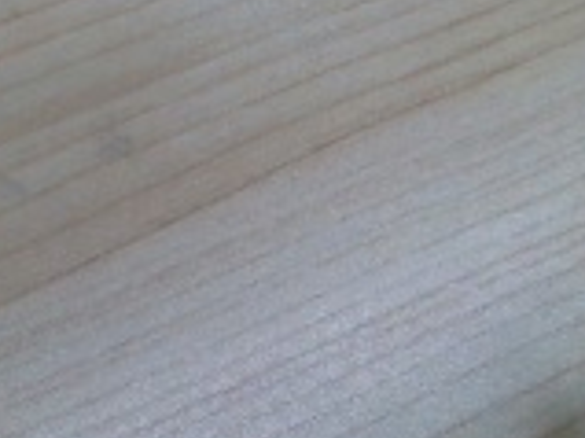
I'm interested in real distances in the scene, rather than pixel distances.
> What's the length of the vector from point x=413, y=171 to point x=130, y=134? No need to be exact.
0.04 m
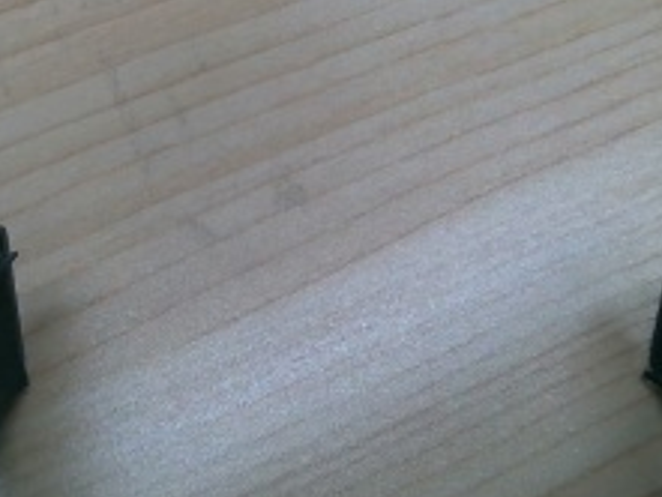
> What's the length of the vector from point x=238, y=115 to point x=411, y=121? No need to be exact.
0.03 m
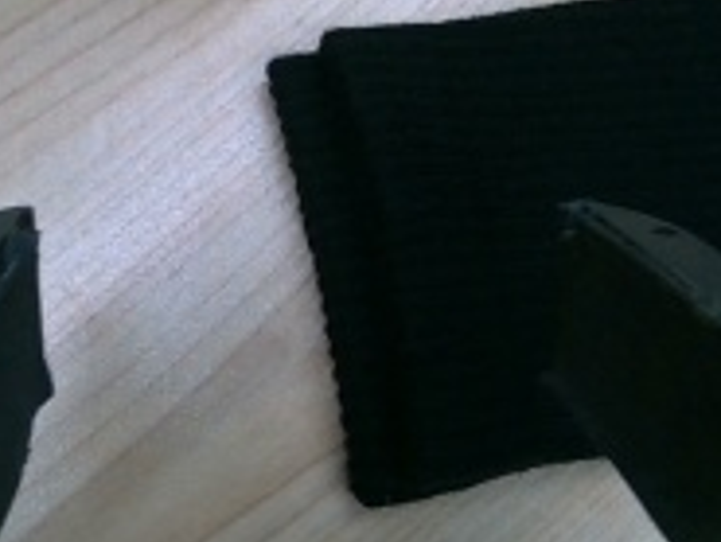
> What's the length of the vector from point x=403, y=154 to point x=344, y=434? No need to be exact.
0.05 m
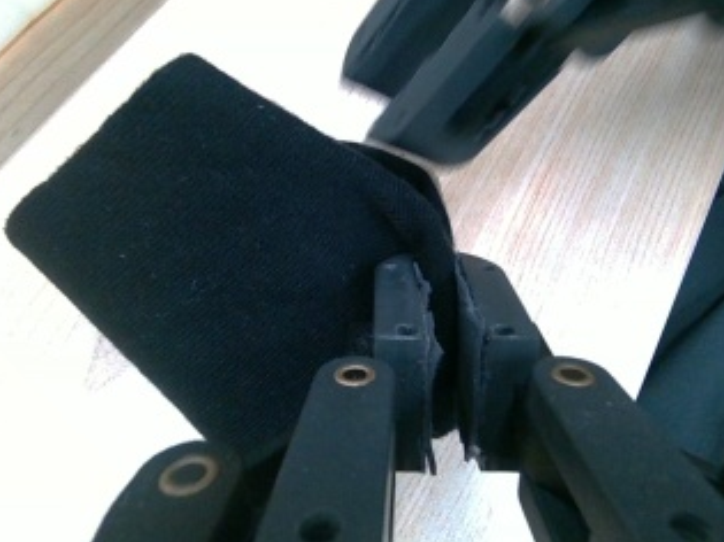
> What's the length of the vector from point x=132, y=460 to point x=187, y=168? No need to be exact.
0.08 m
